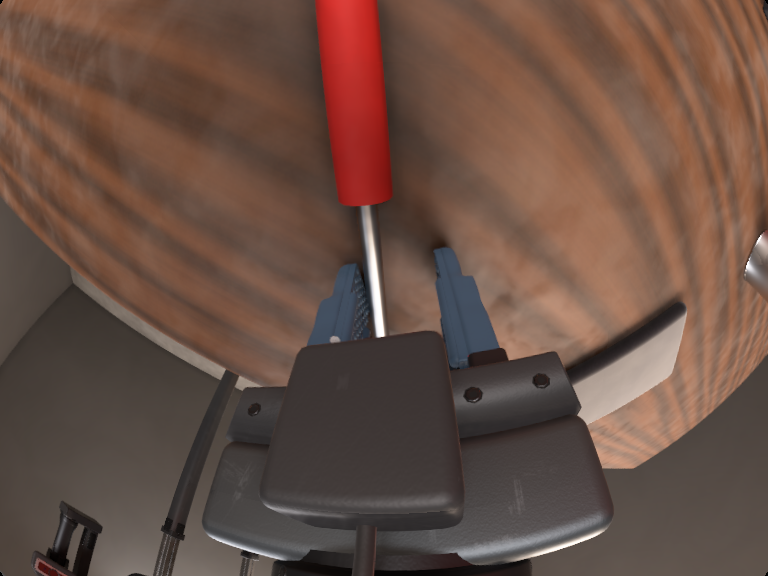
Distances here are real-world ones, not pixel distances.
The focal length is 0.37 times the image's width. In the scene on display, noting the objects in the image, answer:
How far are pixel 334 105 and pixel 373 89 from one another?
0.051ft

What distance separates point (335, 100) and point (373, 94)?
0.55 inches

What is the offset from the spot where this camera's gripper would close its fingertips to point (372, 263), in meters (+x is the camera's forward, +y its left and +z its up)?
(-0.023, 0.014, 0.006)

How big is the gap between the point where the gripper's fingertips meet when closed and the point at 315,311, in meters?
0.06

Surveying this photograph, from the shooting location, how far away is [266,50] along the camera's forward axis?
0.09 metres

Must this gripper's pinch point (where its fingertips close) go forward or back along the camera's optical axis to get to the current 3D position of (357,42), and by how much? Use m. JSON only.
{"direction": "back", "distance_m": 0.083}

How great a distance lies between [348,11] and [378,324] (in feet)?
0.48

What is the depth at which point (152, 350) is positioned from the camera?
4.578 ft

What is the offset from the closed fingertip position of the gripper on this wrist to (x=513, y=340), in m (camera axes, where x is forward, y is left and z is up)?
(0.028, -0.083, -0.043)

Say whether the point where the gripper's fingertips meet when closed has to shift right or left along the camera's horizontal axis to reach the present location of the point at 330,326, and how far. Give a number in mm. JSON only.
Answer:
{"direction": "left", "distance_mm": 30}

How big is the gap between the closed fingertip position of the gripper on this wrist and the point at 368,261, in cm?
2.9

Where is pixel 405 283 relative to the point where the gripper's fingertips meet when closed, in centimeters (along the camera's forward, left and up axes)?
(0.4, -0.3, -0.3)

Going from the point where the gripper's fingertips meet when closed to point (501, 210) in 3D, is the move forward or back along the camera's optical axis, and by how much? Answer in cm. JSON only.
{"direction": "back", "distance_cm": 2.4}

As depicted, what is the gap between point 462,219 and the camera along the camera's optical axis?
0.452 feet

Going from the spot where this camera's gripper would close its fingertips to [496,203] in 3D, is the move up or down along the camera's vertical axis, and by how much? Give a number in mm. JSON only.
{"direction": "up", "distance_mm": 36}

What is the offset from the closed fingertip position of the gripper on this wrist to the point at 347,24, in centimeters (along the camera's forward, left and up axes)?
(-8.8, 2.1, 8.6)

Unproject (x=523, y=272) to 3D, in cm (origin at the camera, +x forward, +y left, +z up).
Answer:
(15.4, -8.1, 0.9)

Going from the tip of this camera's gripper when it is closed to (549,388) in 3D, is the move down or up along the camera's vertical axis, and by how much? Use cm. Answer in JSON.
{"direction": "down", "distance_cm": 3.0}

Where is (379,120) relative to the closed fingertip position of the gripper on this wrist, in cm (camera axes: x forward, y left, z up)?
(-6.3, 1.0, 5.7)

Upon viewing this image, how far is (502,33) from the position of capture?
0.271ft
